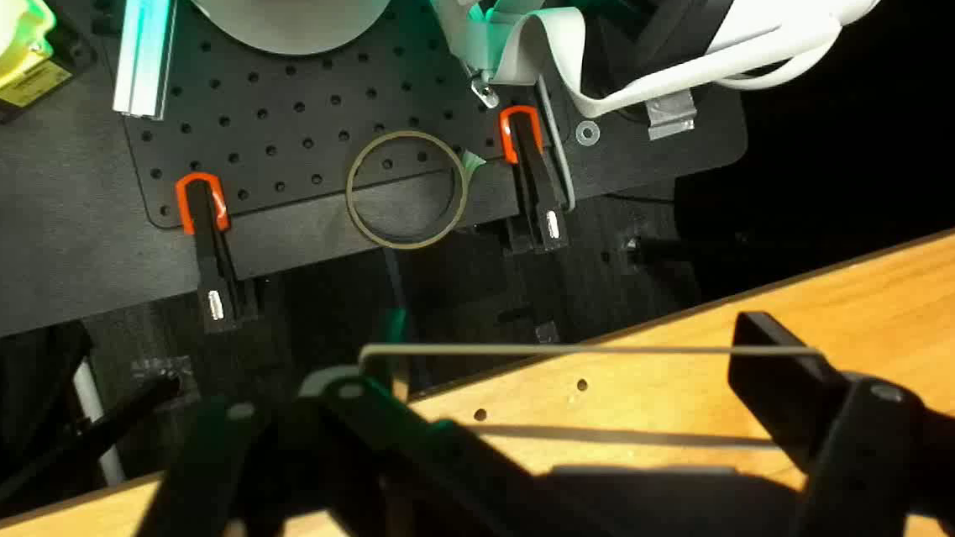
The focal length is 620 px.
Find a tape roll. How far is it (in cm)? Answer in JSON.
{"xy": [402, 242], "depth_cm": 44.1}
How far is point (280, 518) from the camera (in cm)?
11.1
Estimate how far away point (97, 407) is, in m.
1.156
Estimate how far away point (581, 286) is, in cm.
134.4
